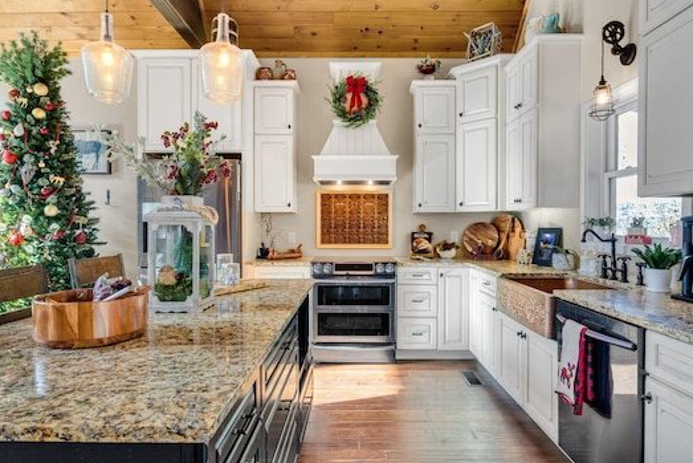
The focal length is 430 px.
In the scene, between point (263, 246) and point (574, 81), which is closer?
point (574, 81)

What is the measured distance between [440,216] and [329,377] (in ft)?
6.79

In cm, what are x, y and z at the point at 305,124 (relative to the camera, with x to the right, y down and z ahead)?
(-44, -115, 467)

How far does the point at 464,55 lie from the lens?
463cm

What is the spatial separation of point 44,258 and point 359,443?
279 centimetres

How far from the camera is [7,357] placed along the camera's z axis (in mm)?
1085

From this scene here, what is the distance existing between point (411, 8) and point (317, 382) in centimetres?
359

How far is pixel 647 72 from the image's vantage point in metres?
2.01

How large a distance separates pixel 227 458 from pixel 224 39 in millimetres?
1968

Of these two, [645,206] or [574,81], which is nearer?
[645,206]

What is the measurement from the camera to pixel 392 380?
3485mm

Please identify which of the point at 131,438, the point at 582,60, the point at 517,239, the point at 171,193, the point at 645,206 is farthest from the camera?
the point at 517,239

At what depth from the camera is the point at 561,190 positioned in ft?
10.6

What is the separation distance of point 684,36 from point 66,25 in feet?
16.6

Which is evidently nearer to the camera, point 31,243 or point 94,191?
point 31,243

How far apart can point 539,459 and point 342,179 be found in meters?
2.72

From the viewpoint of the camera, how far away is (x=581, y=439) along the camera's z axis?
6.51ft

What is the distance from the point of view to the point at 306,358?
251cm

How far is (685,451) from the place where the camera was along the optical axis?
1.39 meters

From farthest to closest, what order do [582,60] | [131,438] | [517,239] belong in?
[517,239]
[582,60]
[131,438]

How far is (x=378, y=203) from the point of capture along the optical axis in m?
4.65

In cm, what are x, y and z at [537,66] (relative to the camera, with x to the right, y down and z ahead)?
(141, -121, 321)

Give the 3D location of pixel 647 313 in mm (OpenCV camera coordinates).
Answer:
(1141, 312, 1645)
